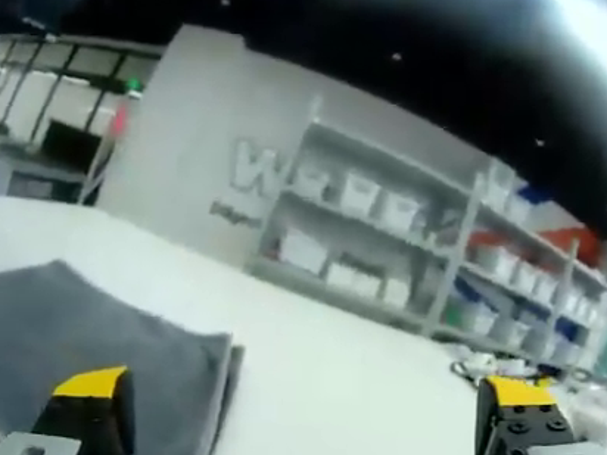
What's the depth of point x=342, y=120 in this frame, in feet? No need to be exact. Say it as you would aloud.
Answer: Ten feet.
Compute the norm of the vector from point x=445, y=122 to point x=366, y=370. Answer in feet. No need to be exact. Say it as you would aloud.
Answer: Ten feet.
From the camera's point of view, which is nearer: point x=174, y=161 or point x=86, y=274?
Answer: Point x=86, y=274.
Please tell me the depth of point x=261, y=103 as seen from the camera. Answer in feet. No need to be exact. Say it as you would aloud.
Answer: Nine feet.
